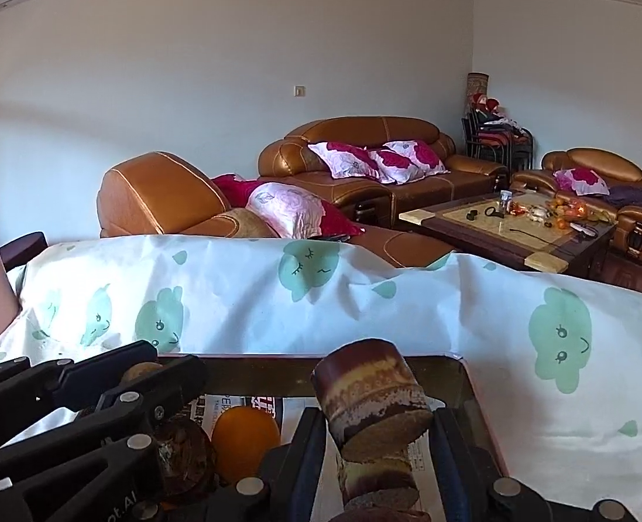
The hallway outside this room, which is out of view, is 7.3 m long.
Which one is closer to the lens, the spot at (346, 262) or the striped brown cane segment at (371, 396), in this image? striped brown cane segment at (371, 396)
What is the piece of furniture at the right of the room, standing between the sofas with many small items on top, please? A low coffee table
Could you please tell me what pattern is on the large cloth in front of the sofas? It has green, rounded cartoon plant-like shapes with little faces on a white background.
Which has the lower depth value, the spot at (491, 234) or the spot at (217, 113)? spot at (491, 234)
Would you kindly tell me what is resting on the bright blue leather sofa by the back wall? The leather sofa by the back wall is brown rather than bright blue, and pink and white cushions are resting on it.
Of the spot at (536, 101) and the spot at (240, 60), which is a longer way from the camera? spot at (536, 101)
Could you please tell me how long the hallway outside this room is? The hallway outside this room is 7.3 m long.
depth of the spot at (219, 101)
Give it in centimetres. 232
